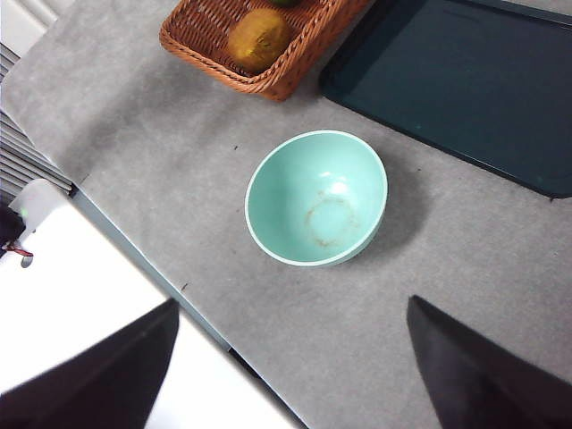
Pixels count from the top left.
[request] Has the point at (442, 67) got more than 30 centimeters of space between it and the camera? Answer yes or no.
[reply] yes
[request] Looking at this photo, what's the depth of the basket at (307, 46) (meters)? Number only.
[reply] 0.384
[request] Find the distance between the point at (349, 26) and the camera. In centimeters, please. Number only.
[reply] 45.5
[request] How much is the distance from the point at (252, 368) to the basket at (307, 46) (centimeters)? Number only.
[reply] 29.8
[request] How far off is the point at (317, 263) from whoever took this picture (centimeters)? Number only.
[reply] 29.0
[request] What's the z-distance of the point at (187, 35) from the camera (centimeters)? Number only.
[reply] 48.9
